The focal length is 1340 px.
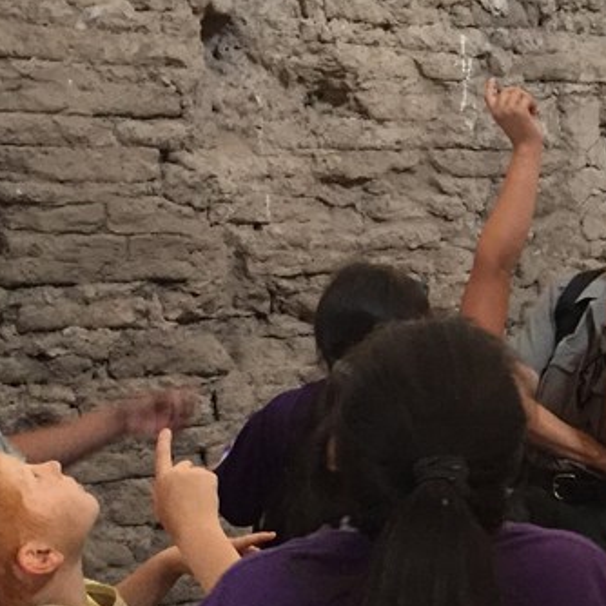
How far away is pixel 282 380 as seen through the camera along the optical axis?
144 inches

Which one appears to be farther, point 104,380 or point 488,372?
point 104,380

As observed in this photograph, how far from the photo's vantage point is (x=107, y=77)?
11.1 feet

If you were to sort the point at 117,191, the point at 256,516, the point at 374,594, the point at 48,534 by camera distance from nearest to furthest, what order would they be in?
1. the point at 374,594
2. the point at 48,534
3. the point at 256,516
4. the point at 117,191

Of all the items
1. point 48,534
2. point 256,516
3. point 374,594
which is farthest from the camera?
point 256,516

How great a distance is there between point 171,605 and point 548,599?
224 centimetres

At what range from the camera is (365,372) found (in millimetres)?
1386

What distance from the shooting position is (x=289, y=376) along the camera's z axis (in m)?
3.68

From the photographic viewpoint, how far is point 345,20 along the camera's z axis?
3720 mm

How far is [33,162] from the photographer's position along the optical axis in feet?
10.8

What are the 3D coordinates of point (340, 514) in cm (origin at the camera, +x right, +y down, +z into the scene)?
(4, 24, 152)

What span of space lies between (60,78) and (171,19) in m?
0.34

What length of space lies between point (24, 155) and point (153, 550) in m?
1.04

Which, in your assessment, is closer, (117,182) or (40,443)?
(40,443)

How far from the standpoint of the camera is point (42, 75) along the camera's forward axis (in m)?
3.31

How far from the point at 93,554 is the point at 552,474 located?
117 cm

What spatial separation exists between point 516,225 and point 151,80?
3.25 feet

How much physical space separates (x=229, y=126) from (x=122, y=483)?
982 mm

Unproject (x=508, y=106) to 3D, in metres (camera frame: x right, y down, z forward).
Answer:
(0.53, -0.50, 3.41)

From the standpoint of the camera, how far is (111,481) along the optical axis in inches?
133

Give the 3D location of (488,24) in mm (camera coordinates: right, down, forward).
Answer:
(546, -818, 3920)

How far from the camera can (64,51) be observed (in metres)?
3.33

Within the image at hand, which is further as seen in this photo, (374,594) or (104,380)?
(104,380)
